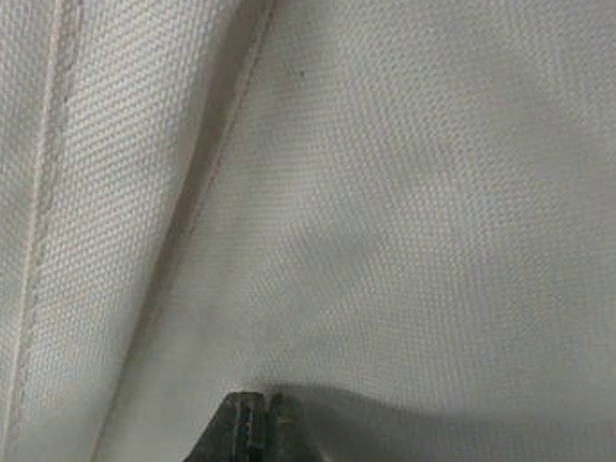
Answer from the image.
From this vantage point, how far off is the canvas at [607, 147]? Approximately 4.5 in
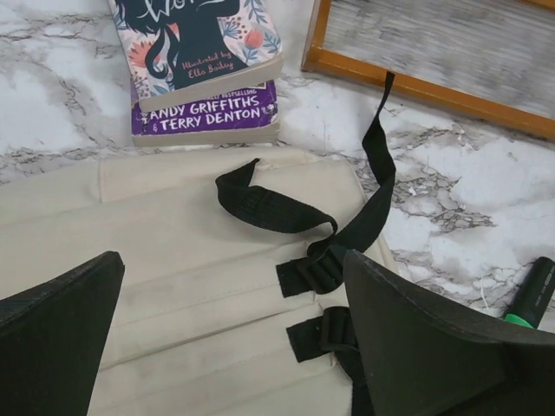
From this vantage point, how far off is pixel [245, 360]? Approximately 10.2 in
